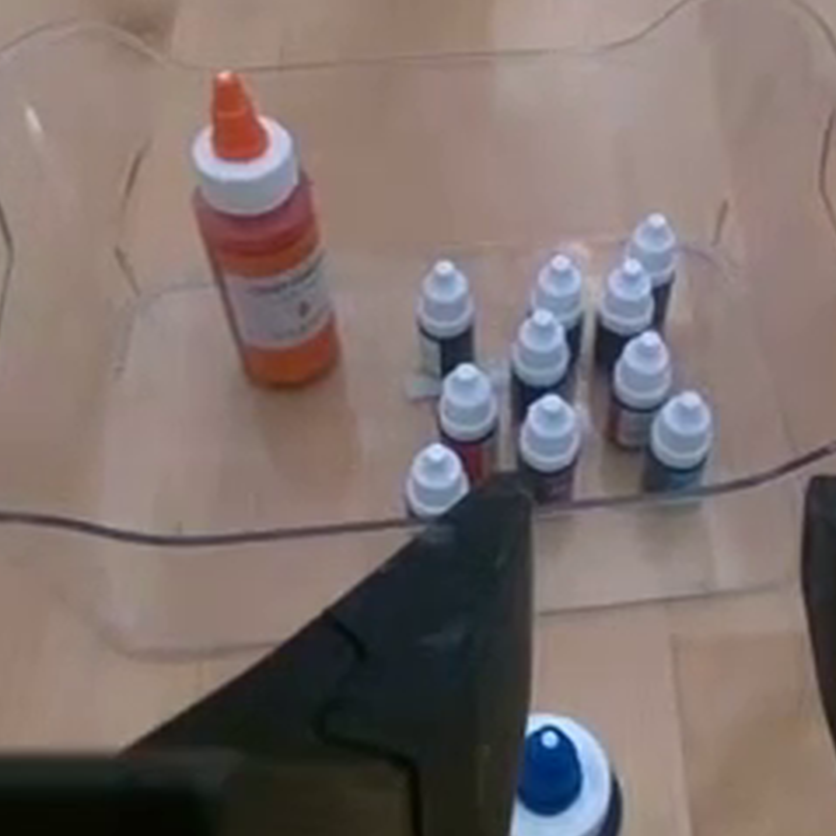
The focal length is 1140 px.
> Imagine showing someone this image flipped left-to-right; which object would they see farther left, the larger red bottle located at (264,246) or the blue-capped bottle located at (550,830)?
the blue-capped bottle
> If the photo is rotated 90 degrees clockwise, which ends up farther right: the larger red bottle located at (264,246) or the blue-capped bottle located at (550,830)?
the larger red bottle
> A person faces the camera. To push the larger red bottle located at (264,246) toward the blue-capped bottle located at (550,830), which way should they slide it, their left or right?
left
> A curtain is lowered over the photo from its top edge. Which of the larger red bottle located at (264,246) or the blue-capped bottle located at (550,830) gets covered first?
the larger red bottle
